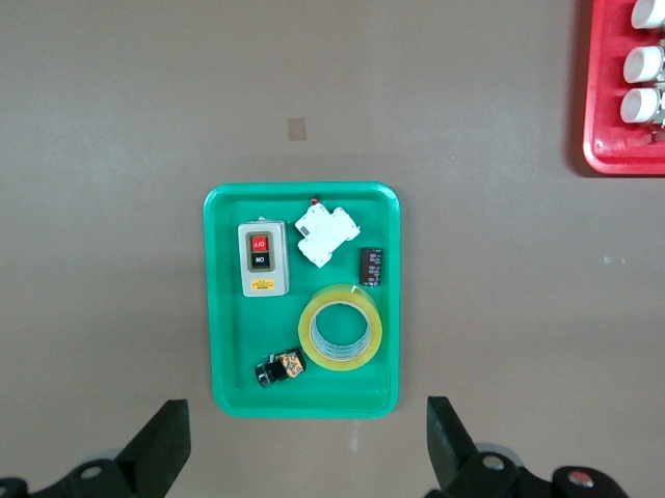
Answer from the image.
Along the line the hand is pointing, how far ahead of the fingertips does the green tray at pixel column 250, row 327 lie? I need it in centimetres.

42.0 cm

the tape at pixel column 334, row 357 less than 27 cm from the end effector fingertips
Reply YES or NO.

NO

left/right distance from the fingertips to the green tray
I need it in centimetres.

11.5 cm to the left

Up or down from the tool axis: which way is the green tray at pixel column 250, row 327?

down

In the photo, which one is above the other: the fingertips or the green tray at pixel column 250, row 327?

the green tray at pixel column 250, row 327

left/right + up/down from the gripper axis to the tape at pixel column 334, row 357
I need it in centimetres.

0.7 cm to the right / 11.1 cm down

